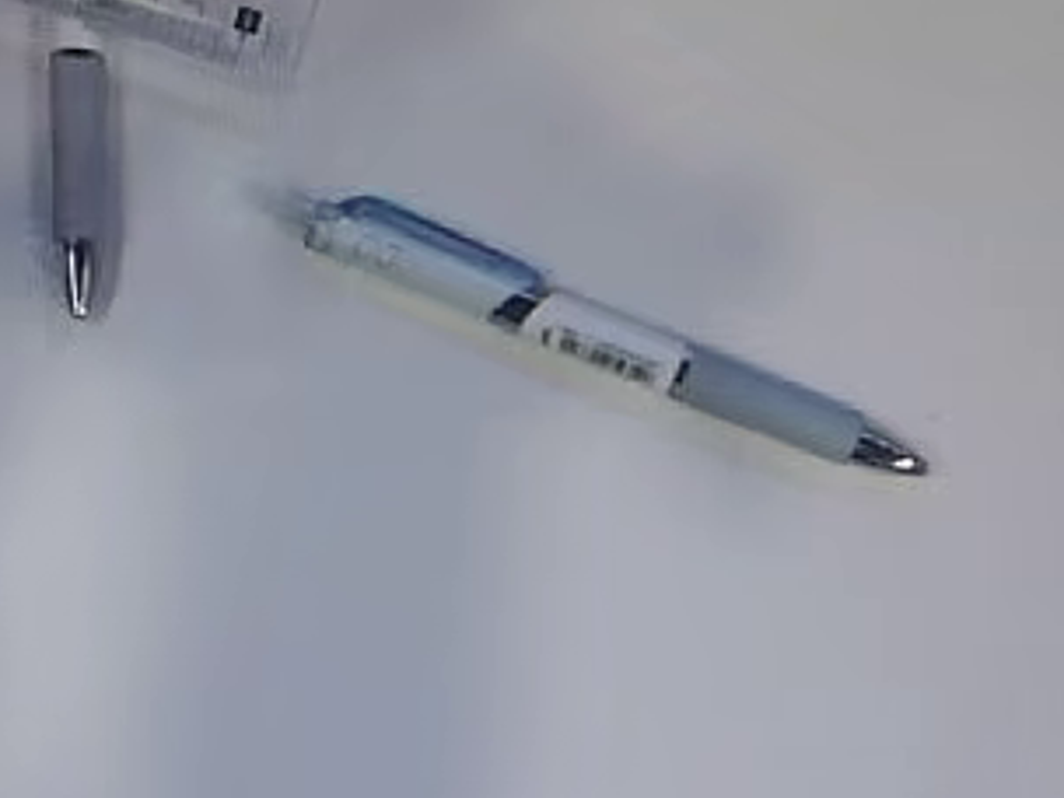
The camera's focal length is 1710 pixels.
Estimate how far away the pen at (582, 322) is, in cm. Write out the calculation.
Physical span ≈ 14.5 cm
Opposite edges: (289, 199), (924, 466)
Span in pixels = √((924 - 289)² + (466 - 199)²) = 689 px
Distance from the camera = focal length · physical span / span in pixels = 1710 · 14.5 / 689 = 36.0 cm
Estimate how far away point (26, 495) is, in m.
0.369
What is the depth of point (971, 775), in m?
0.359
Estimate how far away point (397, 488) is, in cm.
36.6
